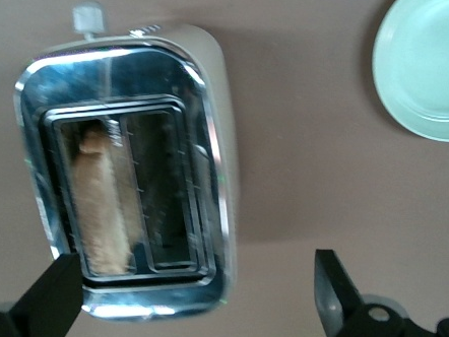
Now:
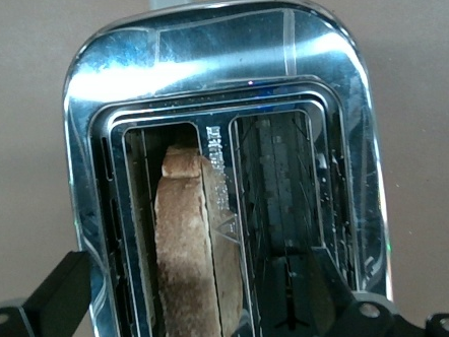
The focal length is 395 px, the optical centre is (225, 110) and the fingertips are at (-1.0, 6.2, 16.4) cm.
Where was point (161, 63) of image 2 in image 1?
[77, 83]
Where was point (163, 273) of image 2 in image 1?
[80, 210]
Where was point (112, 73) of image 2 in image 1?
[47, 88]
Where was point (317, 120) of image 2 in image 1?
[177, 117]
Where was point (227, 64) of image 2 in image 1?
[118, 85]
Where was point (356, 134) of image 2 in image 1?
[198, 127]
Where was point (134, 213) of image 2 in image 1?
[68, 172]
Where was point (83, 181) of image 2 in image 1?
[34, 152]
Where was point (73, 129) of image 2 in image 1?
[27, 119]
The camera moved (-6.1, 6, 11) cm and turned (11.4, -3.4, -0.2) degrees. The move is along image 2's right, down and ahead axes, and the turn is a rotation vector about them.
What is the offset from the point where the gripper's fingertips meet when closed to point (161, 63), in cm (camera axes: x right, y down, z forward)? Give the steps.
Same point in image 1: (77, 83)
Lens distortion: small
With the camera's turn undone = (77, 83) rotated by (-11.4, 3.4, 0.2) degrees = (102, 161)
Parallax in y = 161 − 63 = 98 px
Pixels from centre = 161 − 110 = 51 px
Depth = (focal length × move down − pixels from centre × move ahead) ÷ parallax = (395 × 6 − 51 × 11) ÷ 98 = (2370 − 561) ÷ 98 = 1809 ÷ 98 = 18.5 cm
Right of the camera = (x − centre x) × depth ÷ focal length = (161 − 225) × 18.5 ÷ 395 = -3.0 cm
Down from the camera = (y − centre y) × depth ÷ focal length = (63 − 110) × 18.5 ÷ 395 = -2.2 cm
Offset = (right, down, depth) − fingertips = (-3.0, -2.2, 18.5) − (-1.0, 6.2, 16.4) = (-2.0, -8.4, 2.1) cm
Between the fingers? no
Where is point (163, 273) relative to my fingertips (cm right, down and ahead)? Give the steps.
Same point in image 1: (80, 210)
Lens distortion: small
With the camera's turn undone = (80, 210) rotated by (-11.4, 3.4, 0.2) degrees = (96, 296)
Parallax in x = 96 − 163 = -67 px
Pixels from centre = 96 − 225 = -129 px
Depth = (focal length × move right − pixels from centre × move ahead) ÷ parallax = (395 × (-6.1) − (-129) × 11) ÷ (-67) = (-2409.5 − (-1419)) ÷ (-67) = -990.5 ÷ (-67) = 14.8 cm
Right of the camera = (x − centre x) × depth ÷ focal length = (163 − 225) × 14.8 ÷ 395 = -2.3 cm
Down from the camera = (y − centre y) × depth ÷ focal length = (273 − 110) × 14.8 ÷ 395 = 6.1 cm
Offset = (right, down, depth) − fingertips = (-2.3, 6.1, 14.8) − (-1.0, 6.2, 16.4) = (-1.3, -0.1, -1.6) cm
Between the fingers? yes
